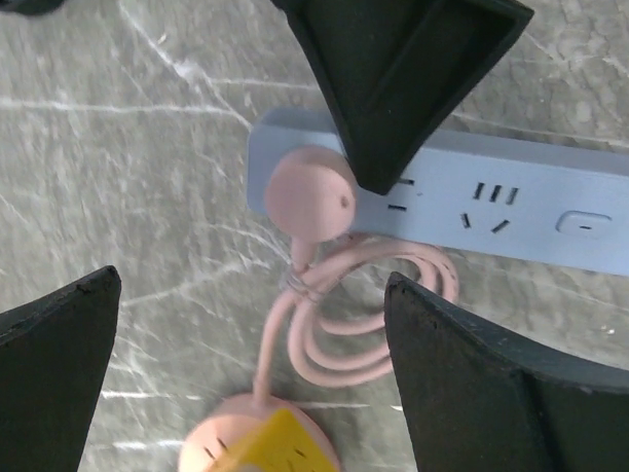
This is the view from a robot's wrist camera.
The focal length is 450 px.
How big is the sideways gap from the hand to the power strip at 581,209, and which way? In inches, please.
right: 5.0
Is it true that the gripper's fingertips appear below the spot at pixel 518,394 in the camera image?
no
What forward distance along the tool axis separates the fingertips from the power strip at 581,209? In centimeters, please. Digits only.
3.3
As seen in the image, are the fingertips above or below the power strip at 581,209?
below
